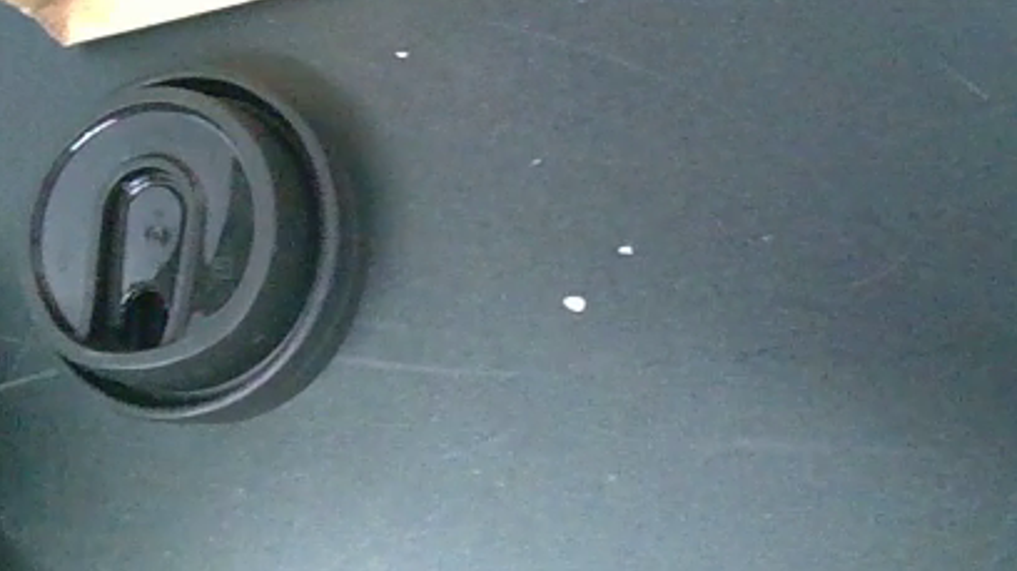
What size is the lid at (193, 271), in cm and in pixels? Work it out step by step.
True span ≈ 8.0 cm
Edges: (147, 86), (228, 411)
Span in pixels = √((228 − 147)² + (411 − 86)²) = 335 px
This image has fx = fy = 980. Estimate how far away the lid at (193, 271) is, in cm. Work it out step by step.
Distance from the camera = focal length × true span / span in pixels = 980 × 8.0 / 335 = 23.4 cm
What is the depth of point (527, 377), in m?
0.234
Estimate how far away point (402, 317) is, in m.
0.243
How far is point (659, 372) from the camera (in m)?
0.226
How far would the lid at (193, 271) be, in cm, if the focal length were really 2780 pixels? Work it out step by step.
Distance from the camera = focal length × true span / span in pixels = 2780 × 8.0 / 335 = 66.4 cm
